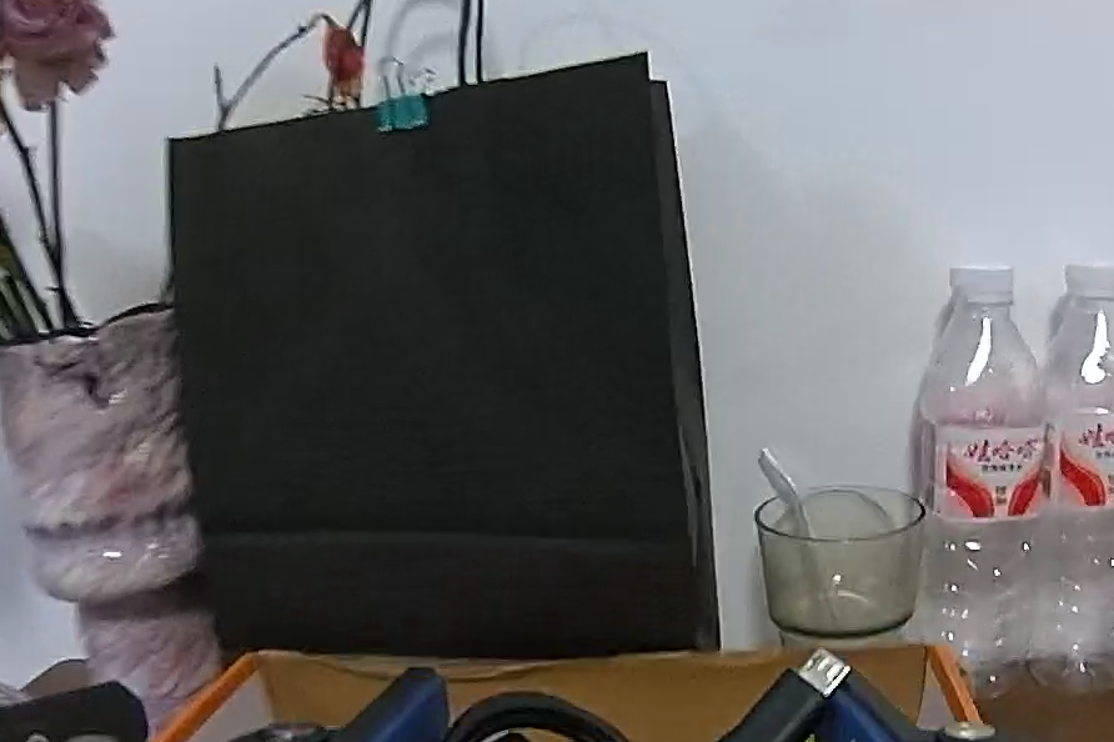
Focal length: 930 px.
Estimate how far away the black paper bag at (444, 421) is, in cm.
42.9
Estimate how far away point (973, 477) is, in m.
0.429
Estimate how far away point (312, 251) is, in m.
0.404
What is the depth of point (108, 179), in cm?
51.5
